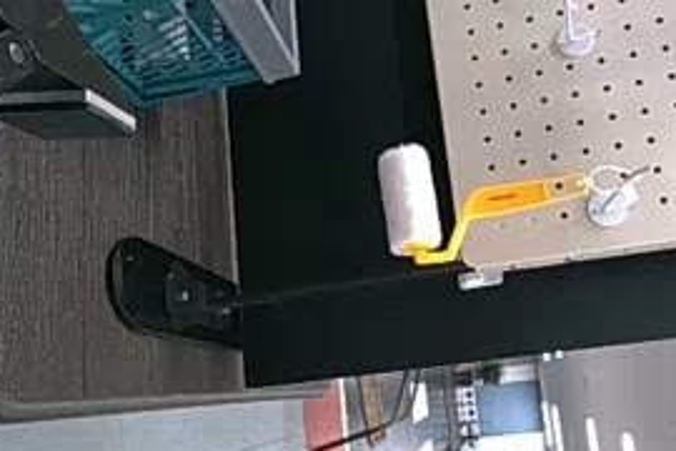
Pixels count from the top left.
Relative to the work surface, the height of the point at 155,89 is 1 inch.
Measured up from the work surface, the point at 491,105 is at 12 inches.
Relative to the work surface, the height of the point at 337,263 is 5 inches.
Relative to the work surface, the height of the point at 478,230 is 11 inches.
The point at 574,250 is 15 inches above the work surface.
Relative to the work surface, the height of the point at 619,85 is 17 inches.
